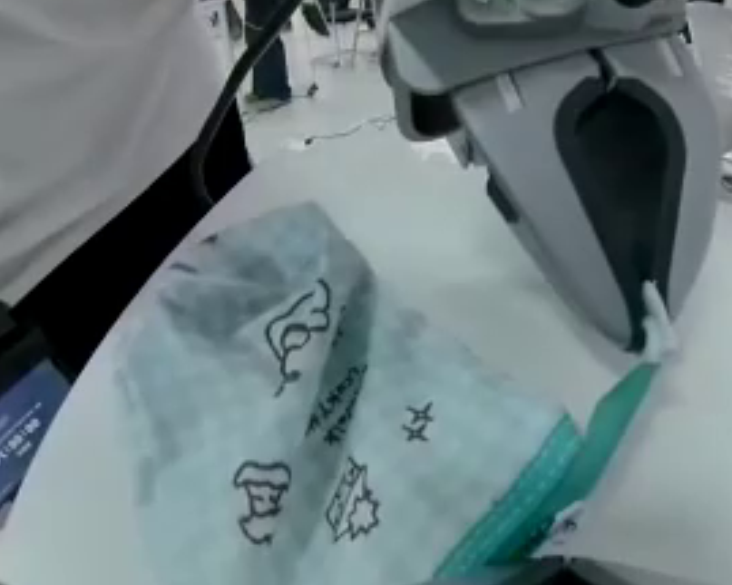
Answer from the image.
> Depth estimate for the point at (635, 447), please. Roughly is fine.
Depth: 121 mm.
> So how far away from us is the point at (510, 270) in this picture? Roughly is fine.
Its depth is about 205 mm.
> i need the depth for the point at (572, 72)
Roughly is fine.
118 mm, roughly.
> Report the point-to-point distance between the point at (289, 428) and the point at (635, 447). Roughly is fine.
Around 121 mm.
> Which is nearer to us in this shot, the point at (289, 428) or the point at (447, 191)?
Should be the point at (289, 428).
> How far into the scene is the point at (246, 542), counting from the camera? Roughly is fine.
Maybe 111 mm.
